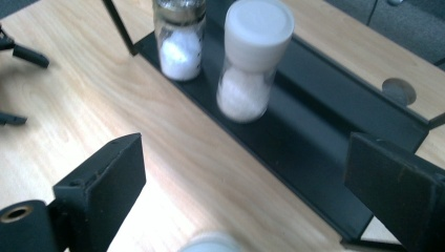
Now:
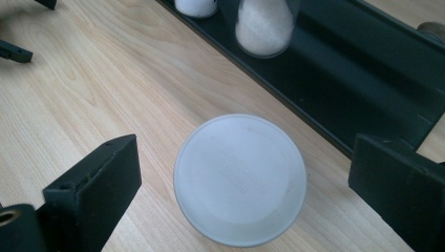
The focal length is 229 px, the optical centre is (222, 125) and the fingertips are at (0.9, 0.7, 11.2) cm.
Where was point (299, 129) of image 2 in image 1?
[275, 189]
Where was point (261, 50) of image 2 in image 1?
[241, 117]
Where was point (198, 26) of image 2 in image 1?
[183, 89]
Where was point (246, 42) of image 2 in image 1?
[226, 110]
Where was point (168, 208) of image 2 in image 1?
out of view
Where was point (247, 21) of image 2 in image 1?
[226, 93]
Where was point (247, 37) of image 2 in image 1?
[227, 106]
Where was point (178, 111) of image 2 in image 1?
[166, 173]
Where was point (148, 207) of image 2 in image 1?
out of view
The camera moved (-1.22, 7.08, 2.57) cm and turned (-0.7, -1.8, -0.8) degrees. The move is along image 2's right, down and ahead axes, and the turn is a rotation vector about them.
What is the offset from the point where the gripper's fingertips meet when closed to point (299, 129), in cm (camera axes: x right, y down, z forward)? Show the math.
In image 1: (275, 189)
Lens distortion: small
Without the rotation = (275, 189) rotated by (0.7, 1.8, 0.8) degrees = (282, 187)
Parallax in y = 187 - 129 = 58 px
Pixels from centre = 187 - 125 = 62 px
Depth = (focal length · move down - pixels from centre · move ahead) / parallax = (229 · 7.08 - 62 · 2.57) / 58 = (1621.32 - 159.34) / 58 = 1461.98 / 58 = 25.2 cm
Right of the camera = (x - centre x) · depth / focal length = (299 - 222) · 25.2 / 229 = 8.5 cm
Down from the camera = (y - centre y) · depth / focal length = (129 - 125) · 25.2 / 229 = 0.4 cm
Offset = (right, down, depth) - fingertips = (8.5, 0.4, 25.2) - (0.9, 0.7, 11.2) = (7.6, -0.3, 14.0) cm
Is that point where the fingertips would close? no
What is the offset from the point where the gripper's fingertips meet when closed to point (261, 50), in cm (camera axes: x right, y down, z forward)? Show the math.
In image 1: (241, 117)
Lens distortion: small
Without the rotation = (241, 117) rotated by (0.7, 1.8, 0.8) degrees = (248, 114)
Parallax in y = 114 - 50 = 64 px
Pixels from centre = 114 - 125 = -11 px
Depth = (focal length · move down - pixels from centre · move ahead) / parallax = (229 · 7.08 - (-11) · 2.57) / 64 = (1621.32 - (-28.27)) / 64 = 1649.59 / 64 = 25.8 cm
Right of the camera = (x - centre x) · depth / focal length = (261 - 222) · 25.8 / 229 = 4.4 cm
Down from the camera = (y - centre y) · depth / focal length = (50 - 125) · 25.8 / 229 = -8.4 cm
Offset = (right, down, depth) - fingertips = (4.4, -8.4, 25.8) - (0.9, 0.7, 11.2) = (3.5, -9.1, 14.6) cm
Is that point where the fingertips would close? no
